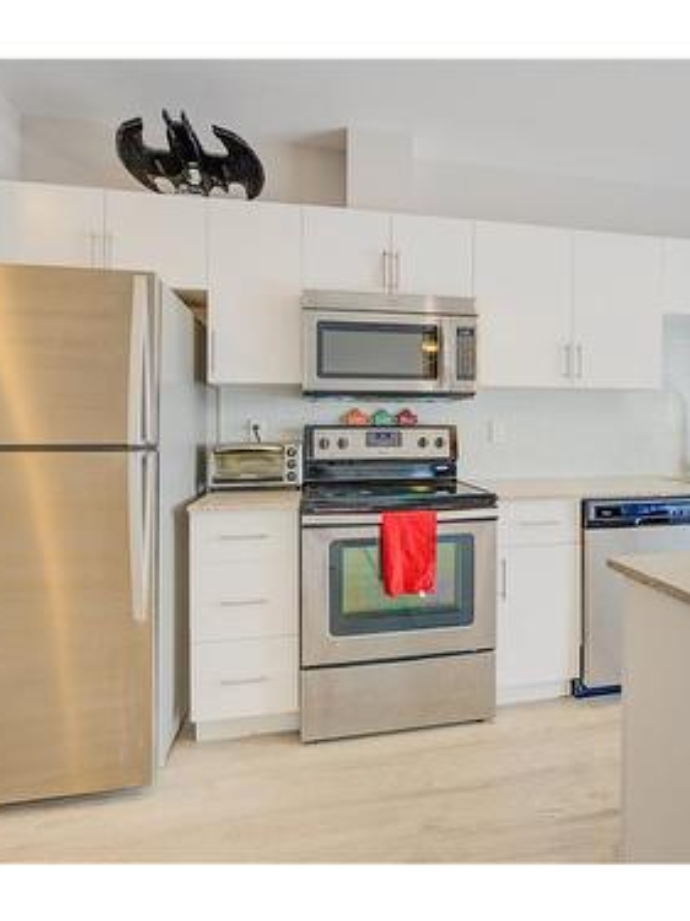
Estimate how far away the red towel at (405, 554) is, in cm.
223.6
